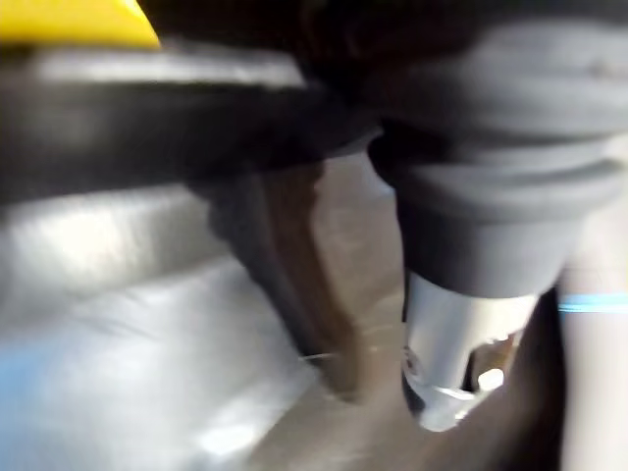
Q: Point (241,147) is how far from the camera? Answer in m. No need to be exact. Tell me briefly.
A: Around 0.09 meters.
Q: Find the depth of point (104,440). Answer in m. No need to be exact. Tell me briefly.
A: Estimated at 0.12 meters.
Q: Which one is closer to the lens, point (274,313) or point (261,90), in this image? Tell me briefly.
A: Closer: point (261,90)
